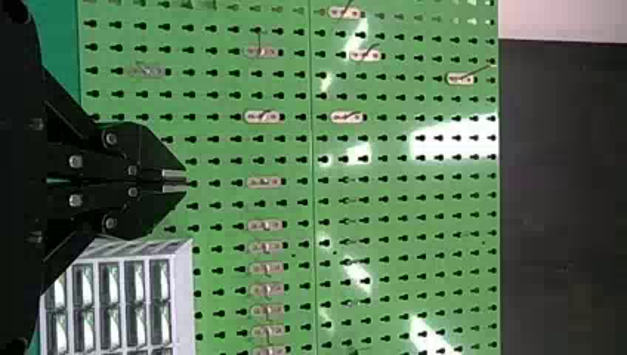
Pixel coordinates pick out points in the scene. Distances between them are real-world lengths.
Operator: Estimate the distance that separates the spot at (468, 234) and the spot at (478, 58). Answer in a sentence.
Robot: The distance of the spot at (468, 234) from the spot at (478, 58) is about 452 millimetres.
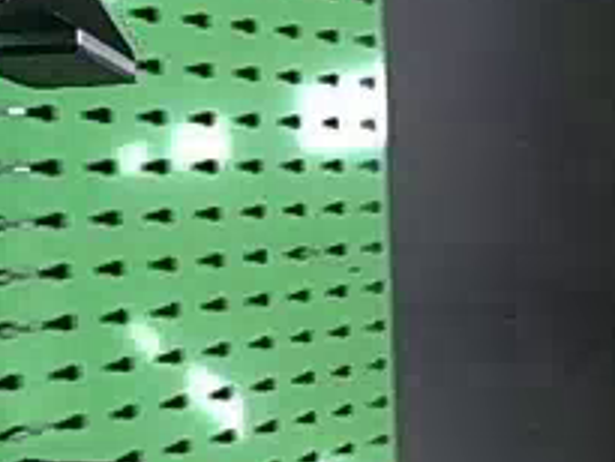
Operator: Estimate the distance that separates the spot at (457, 208) and the spot at (595, 136). Answer in a sentence.
Robot: The distance of the spot at (457, 208) from the spot at (595, 136) is about 306 millimetres.
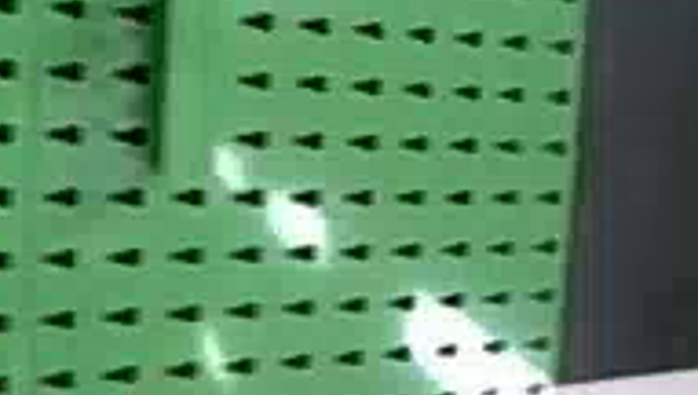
Operator: Estimate the distance that separates the spot at (338, 312) and the spot at (246, 316). Answer in a sentence.
Robot: The distance of the spot at (338, 312) from the spot at (246, 316) is about 82 millimetres.
